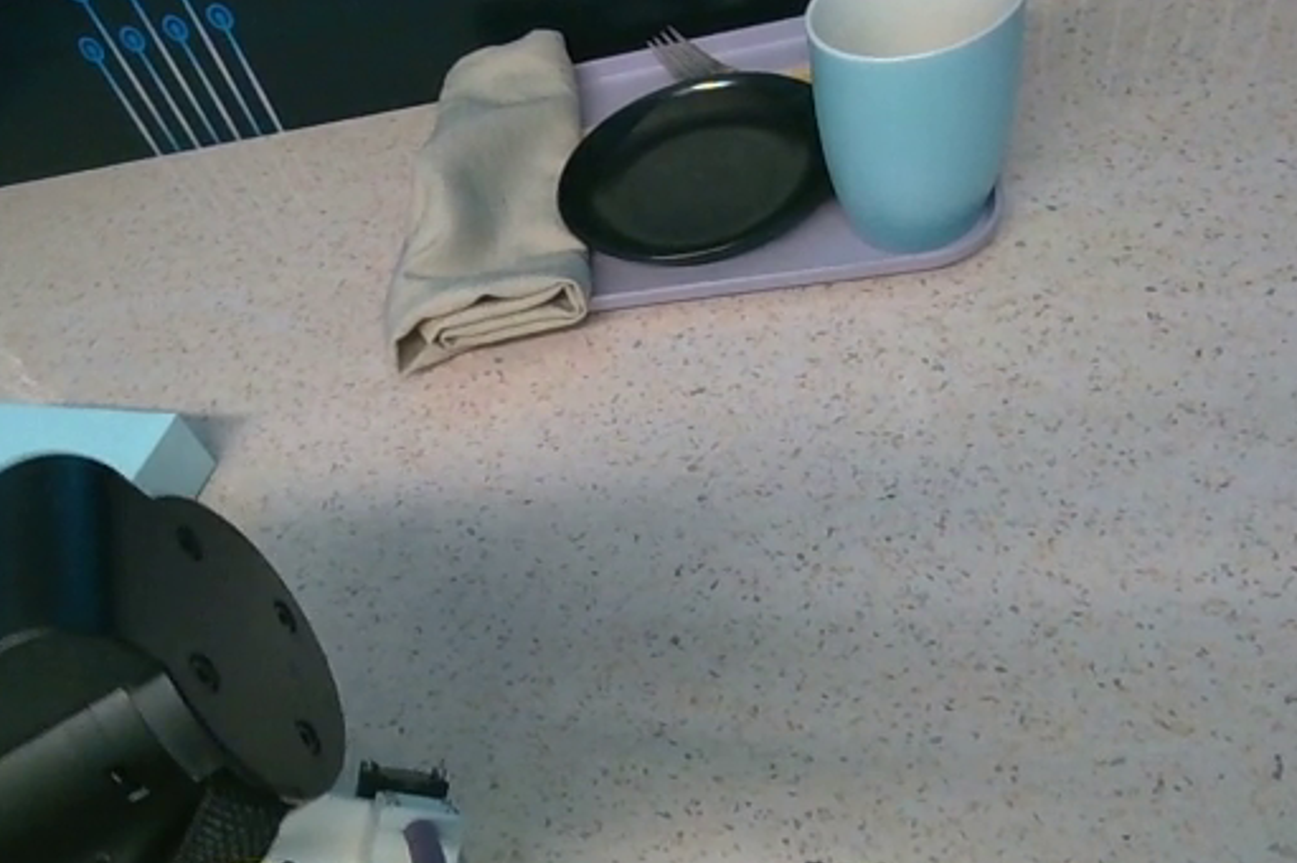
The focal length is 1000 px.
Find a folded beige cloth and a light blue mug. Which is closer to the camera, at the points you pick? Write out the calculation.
Folded beige cloth: at (493, 232), depth ≈ 52.2 cm
Light blue mug: at (917, 85), depth ≈ 37.6 cm
Compare the depths: 37.6 < 52.2
Closer: light blue mug
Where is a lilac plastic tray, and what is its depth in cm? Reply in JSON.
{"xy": [937, 255], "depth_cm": 44.1}
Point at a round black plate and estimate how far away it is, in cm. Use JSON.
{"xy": [696, 161], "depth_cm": 52.7}
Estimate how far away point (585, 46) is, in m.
0.624
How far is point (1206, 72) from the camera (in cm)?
46.7
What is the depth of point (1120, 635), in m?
0.330
